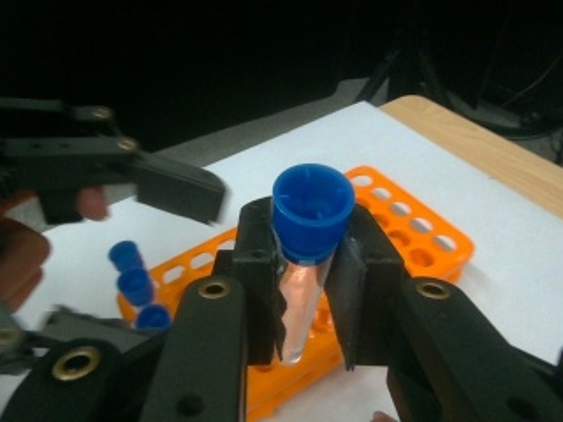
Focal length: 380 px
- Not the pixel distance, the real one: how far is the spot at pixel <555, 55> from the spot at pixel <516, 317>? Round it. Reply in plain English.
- It's about 50 inches.
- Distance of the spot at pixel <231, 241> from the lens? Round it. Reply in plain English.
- The spot at pixel <231, 241> sits about 13 inches away.
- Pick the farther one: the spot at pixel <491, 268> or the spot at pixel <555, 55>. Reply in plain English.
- The spot at pixel <555, 55> lies farther out.
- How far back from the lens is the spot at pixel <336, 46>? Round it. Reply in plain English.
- It's about 52 inches away.
